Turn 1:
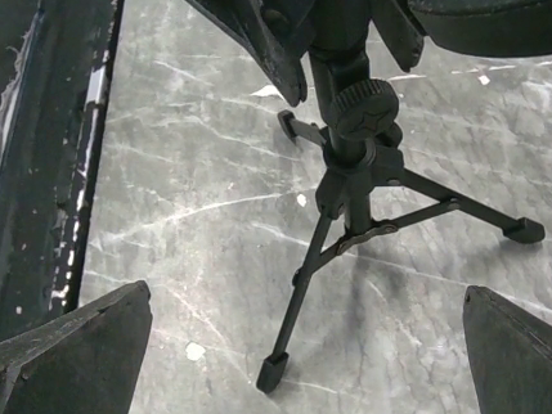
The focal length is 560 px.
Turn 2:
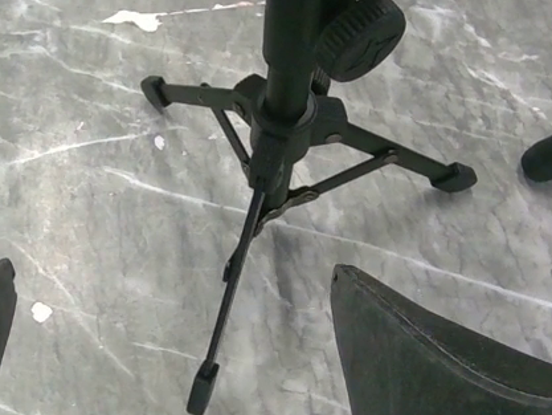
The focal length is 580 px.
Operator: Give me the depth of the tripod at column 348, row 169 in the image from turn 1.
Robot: 23 centimeters
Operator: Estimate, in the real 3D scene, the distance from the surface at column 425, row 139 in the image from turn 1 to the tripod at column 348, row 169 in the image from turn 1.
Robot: 13 centimeters
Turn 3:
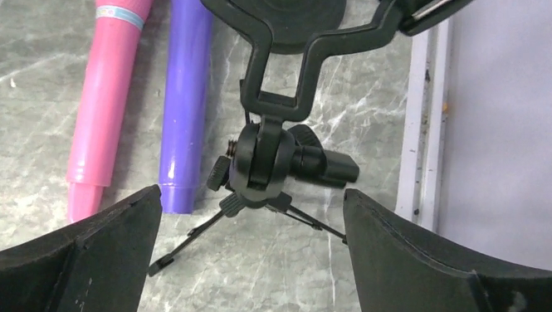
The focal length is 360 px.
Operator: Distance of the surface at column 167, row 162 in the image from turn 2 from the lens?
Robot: 30 centimeters
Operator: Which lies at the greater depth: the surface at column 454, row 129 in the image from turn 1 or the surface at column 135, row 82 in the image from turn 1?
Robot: the surface at column 135, row 82 in the image from turn 1
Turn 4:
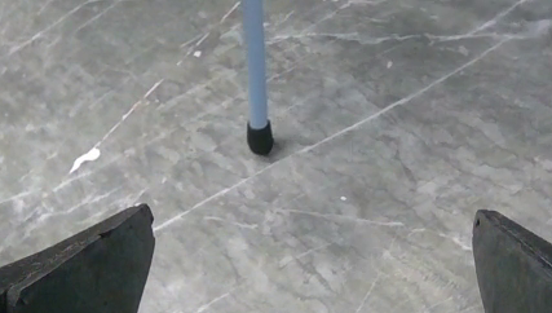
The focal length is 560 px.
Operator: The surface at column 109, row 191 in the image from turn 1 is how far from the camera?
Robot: 37 centimeters
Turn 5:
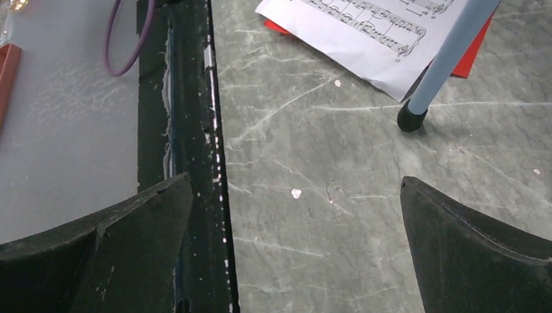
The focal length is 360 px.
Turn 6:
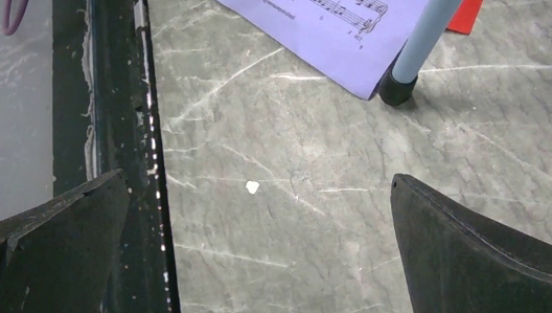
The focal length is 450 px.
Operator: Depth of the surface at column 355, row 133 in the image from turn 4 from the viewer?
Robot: 40 centimeters
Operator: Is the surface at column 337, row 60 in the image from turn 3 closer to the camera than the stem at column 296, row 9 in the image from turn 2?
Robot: nope
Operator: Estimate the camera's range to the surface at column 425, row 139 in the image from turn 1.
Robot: 34 centimeters
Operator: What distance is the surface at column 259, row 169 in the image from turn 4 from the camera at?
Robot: 43 centimeters
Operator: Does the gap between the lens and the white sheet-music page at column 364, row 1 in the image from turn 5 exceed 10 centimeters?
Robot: yep
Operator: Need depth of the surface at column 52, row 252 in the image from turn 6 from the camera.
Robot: 10 centimeters
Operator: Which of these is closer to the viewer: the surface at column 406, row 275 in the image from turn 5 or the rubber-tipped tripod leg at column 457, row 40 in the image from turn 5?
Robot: the rubber-tipped tripod leg at column 457, row 40 in the image from turn 5
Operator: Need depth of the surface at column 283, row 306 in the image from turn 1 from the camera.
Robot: 31 centimeters
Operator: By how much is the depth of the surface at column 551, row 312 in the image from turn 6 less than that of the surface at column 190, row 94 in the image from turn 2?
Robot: 20 centimeters
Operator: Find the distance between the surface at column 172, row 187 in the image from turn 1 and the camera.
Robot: 36 centimeters
